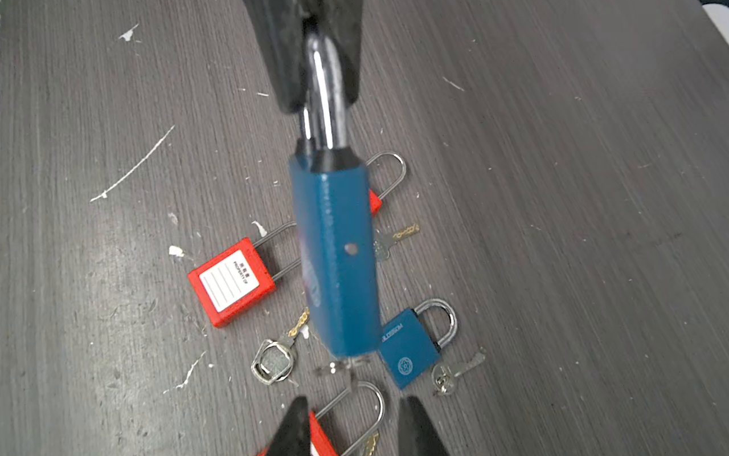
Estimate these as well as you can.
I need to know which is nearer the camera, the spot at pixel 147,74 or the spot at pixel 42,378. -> The spot at pixel 42,378.
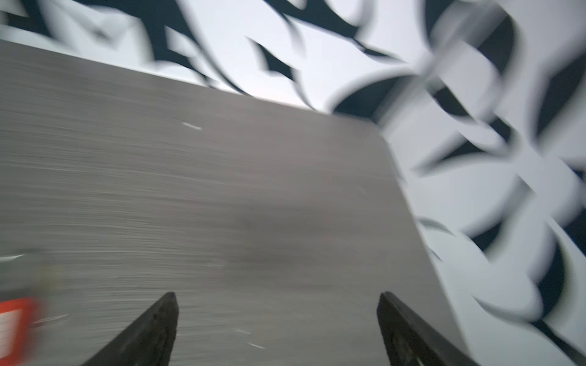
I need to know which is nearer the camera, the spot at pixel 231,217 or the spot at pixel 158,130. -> The spot at pixel 231,217.
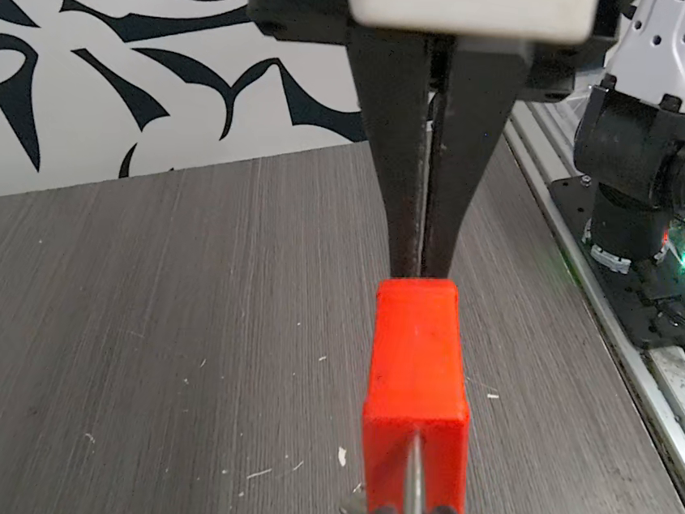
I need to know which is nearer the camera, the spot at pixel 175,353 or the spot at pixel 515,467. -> The spot at pixel 515,467.
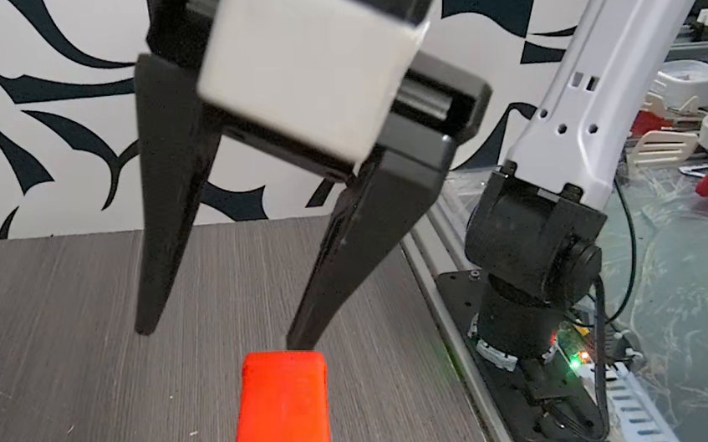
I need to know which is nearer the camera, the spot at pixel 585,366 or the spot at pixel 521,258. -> The spot at pixel 521,258.
